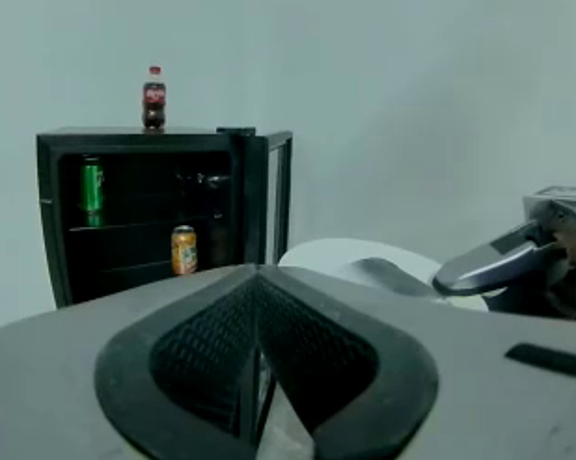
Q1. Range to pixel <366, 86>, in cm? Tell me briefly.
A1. 68.0 cm or so.

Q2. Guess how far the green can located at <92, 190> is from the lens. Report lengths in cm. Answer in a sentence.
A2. That's 48.9 cm.

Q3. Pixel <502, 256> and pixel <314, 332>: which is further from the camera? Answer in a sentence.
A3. I'd go with pixel <502, 256>.

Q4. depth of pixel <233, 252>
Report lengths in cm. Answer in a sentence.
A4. The depth is 59.3 cm.

